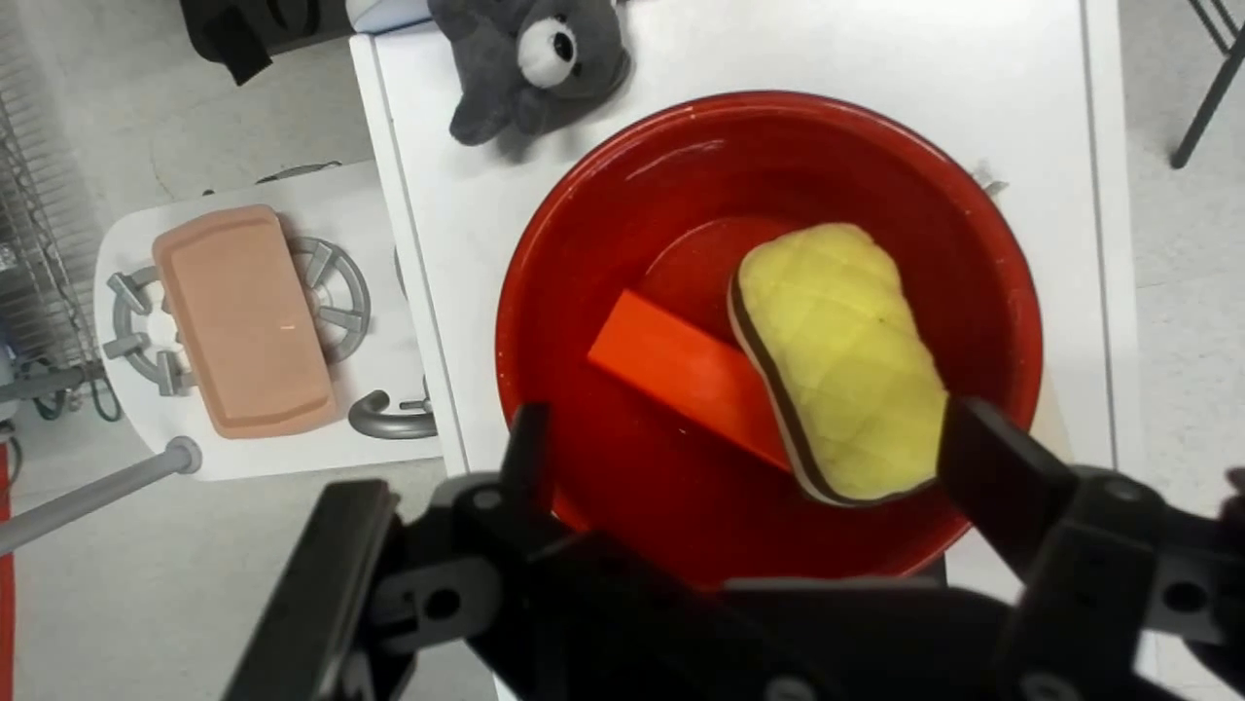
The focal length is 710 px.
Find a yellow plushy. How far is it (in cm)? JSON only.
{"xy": [842, 360], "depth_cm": 20.7}
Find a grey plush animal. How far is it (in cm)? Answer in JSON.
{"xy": [545, 58], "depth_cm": 21.8}
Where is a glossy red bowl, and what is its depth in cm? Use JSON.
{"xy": [604, 264], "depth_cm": 25.5}
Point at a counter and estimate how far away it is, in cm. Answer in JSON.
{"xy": [336, 210], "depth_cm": 70.0}
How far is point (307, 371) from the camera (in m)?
0.715
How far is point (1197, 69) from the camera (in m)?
0.896
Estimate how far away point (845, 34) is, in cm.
23.7
